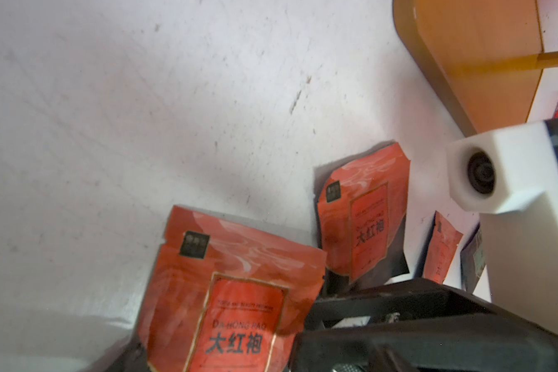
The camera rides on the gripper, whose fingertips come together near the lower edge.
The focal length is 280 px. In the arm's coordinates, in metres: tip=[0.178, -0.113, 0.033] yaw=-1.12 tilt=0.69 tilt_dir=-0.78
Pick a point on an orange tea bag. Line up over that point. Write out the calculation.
Orange tea bag: pixel (228, 324)
Where the gripper would land: (228, 329)
Offset right in the image: about 0.001 m
Offset up in the image: about 0.002 m
Image right, in the arm's axes = (cos(yaw), sin(yaw)) = (cos(-1.12), sin(-1.12)) = (0.436, -0.900)
Image up, in the arm's axes = (-sin(yaw), cos(yaw)) = (0.900, 0.436)
Move = offset right * image right + offset up * image up = 0.001 * (0.436, -0.900) + 0.002 * (0.900, 0.436) = (0.002, 0.000) m
New position = tip + move = (0.178, -0.113) + (0.002, 0.000) = (0.180, -0.113) m
Length of the move = sqrt(0.002^2 + 0.000^2) = 0.002 m
Lined up already (within 0.02 m)? 0.002 < 0.02, so yes
